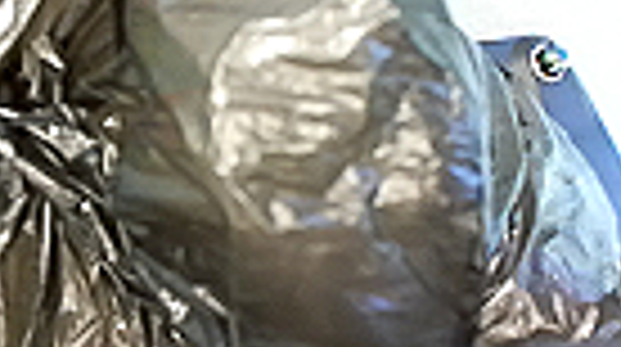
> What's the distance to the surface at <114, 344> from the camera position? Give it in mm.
140
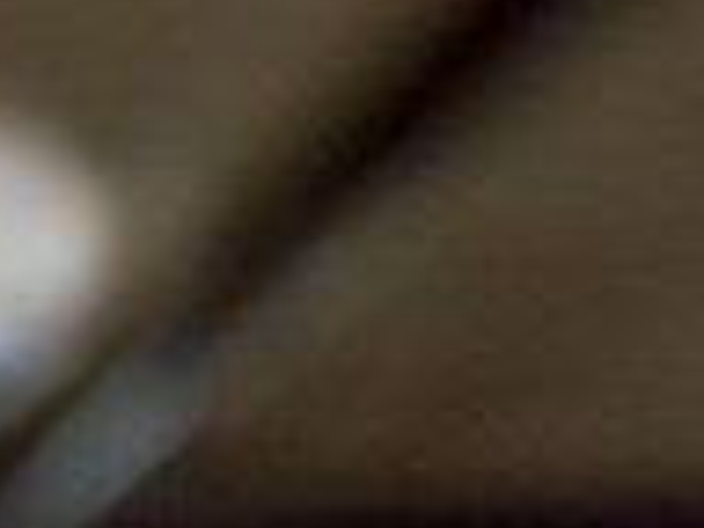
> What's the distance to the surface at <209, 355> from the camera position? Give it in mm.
62
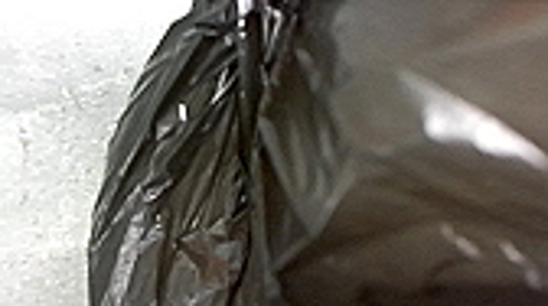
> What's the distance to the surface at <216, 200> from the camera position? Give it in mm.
148
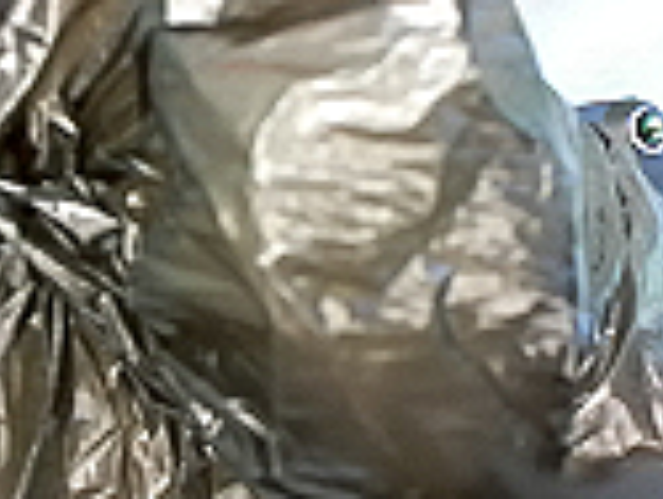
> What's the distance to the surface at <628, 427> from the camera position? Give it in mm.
125
